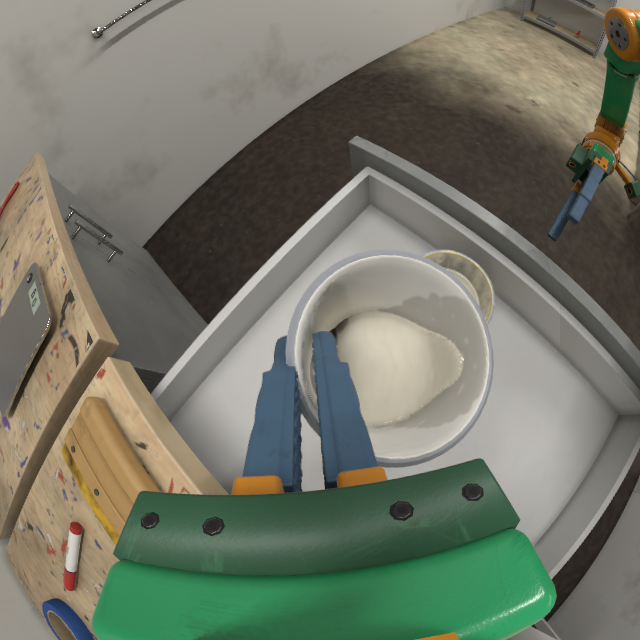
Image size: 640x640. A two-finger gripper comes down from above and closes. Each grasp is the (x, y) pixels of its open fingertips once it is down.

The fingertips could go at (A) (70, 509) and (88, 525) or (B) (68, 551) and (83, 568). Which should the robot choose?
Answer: B

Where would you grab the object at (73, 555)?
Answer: [[65, 526], [92, 563]]

